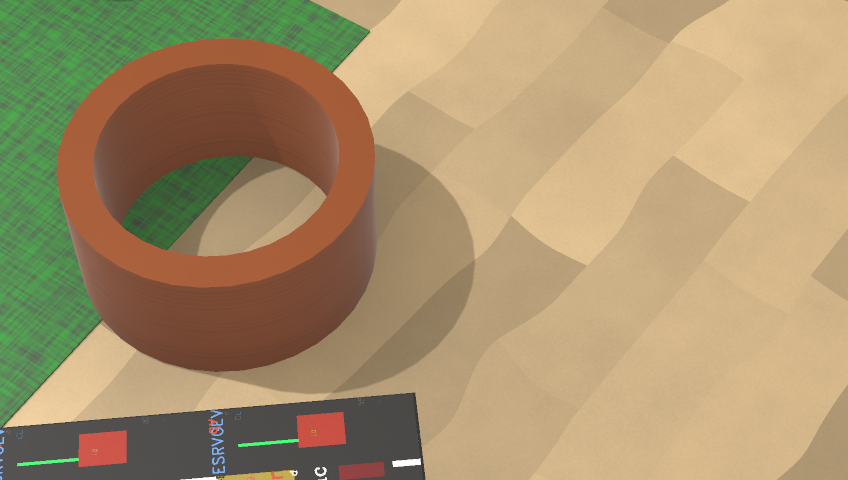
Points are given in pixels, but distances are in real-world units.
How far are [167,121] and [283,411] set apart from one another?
14.0 centimetres

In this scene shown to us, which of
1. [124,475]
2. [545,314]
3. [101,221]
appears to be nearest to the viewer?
[124,475]

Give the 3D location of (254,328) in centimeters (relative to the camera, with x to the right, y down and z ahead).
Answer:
(-5.2, 2.7, 49.5)

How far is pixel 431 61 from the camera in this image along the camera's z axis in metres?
0.590

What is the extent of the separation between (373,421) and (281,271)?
0.208ft

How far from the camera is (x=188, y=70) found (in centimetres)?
52.3

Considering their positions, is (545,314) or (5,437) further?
(545,314)

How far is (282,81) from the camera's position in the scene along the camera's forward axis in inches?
20.60

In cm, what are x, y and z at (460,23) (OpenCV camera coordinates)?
(1.4, -8.0, 60.2)

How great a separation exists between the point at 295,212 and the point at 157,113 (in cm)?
5.7

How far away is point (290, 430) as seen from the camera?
1.425ft

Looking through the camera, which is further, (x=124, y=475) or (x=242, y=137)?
(x=242, y=137)

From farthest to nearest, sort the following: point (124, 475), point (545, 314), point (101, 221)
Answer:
point (545, 314), point (101, 221), point (124, 475)

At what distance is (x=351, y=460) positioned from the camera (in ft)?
1.409

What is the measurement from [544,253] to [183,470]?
165 millimetres

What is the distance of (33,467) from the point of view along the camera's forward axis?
0.427m

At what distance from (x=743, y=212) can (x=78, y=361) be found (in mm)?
227

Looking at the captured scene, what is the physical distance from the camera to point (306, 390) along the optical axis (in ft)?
1.672

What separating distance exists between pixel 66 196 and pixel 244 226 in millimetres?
73

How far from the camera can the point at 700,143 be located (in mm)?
570

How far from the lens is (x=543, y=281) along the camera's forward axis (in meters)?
0.535

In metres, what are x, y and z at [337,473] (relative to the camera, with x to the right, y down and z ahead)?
(-0.023, 0.062, 0.427)
